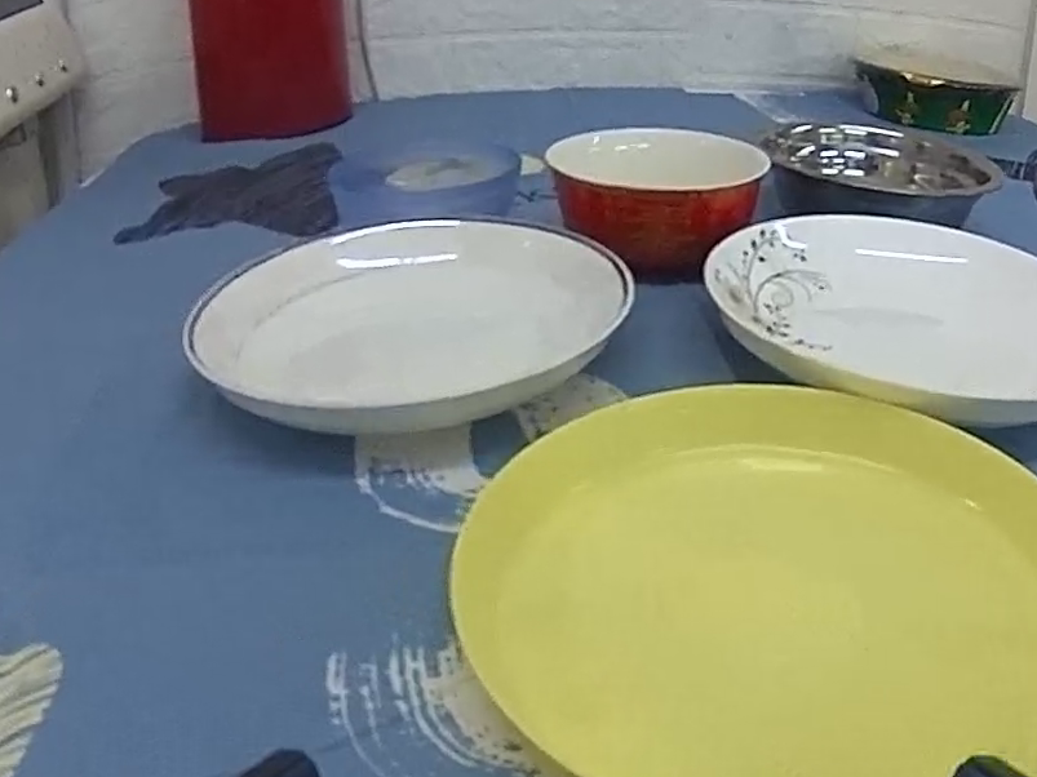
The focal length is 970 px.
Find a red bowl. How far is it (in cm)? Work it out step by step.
Location: (654, 198)
Opposite edges: (559, 202), (757, 202)
Apparent size = 757 − 559 = 198 px
Physical size ≈ 8.9 cm
Depth = focal length × physical size / apparent size = 970 × 8.9 / 198 = 43.6 cm
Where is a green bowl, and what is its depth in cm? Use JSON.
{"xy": [920, 98], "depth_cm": 74.4}
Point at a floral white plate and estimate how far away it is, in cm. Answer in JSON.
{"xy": [954, 325], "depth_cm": 40.9}
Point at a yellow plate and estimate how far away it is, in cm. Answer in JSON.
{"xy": [754, 611], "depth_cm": 26.1}
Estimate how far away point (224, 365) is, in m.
0.335
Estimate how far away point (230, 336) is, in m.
0.355
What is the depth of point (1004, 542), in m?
0.283
